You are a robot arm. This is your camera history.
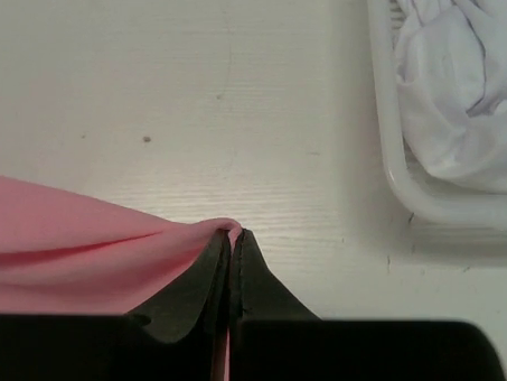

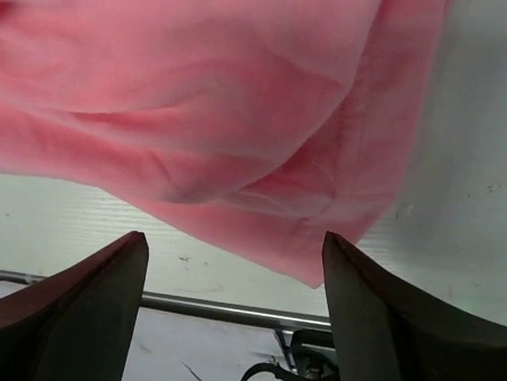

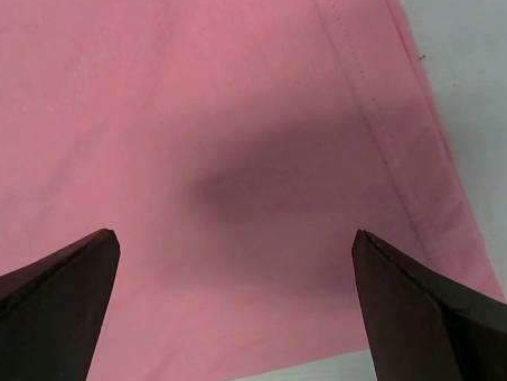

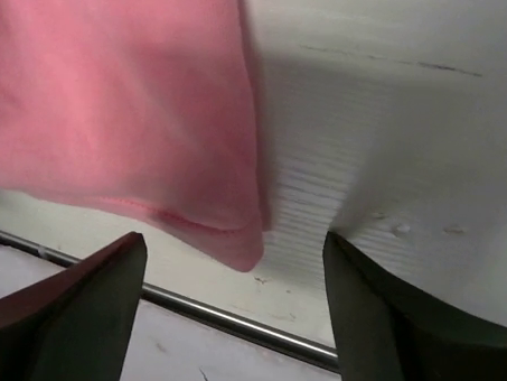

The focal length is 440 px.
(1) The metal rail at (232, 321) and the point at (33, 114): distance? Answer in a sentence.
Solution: A straight line from the metal rail at (232, 321) to the point at (33, 114) would be 14.4 cm long.
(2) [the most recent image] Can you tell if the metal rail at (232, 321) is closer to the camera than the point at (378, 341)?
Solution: no
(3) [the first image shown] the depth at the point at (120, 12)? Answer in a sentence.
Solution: The z-distance from the camera to the point at (120, 12) is 40.8 cm.
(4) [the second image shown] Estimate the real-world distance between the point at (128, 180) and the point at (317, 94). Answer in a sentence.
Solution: From the point at (128, 180) to the point at (317, 94) it is 7.7 cm.
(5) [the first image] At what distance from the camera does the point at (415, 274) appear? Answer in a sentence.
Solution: From where the picture was taken, the point at (415, 274) is about 35.3 cm away.
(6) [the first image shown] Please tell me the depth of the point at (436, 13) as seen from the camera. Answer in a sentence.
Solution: The range from the camera to the point at (436, 13) is 36.8 cm.
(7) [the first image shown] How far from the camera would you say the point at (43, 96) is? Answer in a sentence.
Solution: The estimated depth of the point at (43, 96) from the camera is 39.0 cm.
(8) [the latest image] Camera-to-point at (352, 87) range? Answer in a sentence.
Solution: The distance from the camera to the point at (352, 87) is 10.1 cm.
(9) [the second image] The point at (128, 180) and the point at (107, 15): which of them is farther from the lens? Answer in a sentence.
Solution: Given the point at (128, 180) and the point at (107, 15), the farther one from the lens is the point at (128, 180).
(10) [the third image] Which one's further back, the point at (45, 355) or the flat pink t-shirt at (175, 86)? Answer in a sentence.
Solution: Depth comparison of the point at (45, 355) and the flat pink t-shirt at (175, 86): the farther is the flat pink t-shirt at (175, 86).
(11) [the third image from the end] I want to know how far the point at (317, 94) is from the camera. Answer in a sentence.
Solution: The distance from the camera to the point at (317, 94) is 13.7 cm.
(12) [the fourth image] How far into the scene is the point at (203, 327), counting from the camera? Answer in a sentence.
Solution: In camera coordinates, the point at (203, 327) has a depth of 24.0 cm.
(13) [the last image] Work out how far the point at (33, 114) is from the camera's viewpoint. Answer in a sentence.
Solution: Along the camera's viewing axis, the point at (33, 114) is 12.6 cm out.
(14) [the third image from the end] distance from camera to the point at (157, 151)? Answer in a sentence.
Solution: The distance from the camera to the point at (157, 151) is 15.9 cm.
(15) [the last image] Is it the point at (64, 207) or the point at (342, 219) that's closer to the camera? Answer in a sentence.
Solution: Comparing the point at (64, 207) with the point at (342, 219), the nearer to the camera is the point at (342, 219).
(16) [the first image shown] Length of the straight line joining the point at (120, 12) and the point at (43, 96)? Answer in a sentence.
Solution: The distance from the point at (120, 12) to the point at (43, 96) is 10.6 cm.
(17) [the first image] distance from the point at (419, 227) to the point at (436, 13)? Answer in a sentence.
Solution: Going straight from the point at (419, 227) to the point at (436, 13) covers 18.1 cm.
